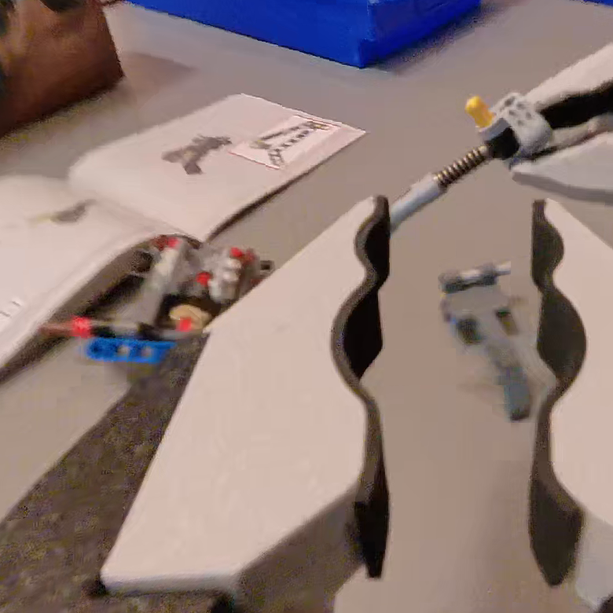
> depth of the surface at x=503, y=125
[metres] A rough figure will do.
0.16 m
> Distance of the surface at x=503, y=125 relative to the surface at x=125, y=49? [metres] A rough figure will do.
0.44 m
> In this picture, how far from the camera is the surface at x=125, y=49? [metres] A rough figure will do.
0.53 m
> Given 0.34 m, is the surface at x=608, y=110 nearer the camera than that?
yes
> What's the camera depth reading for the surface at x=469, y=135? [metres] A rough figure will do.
0.39 m
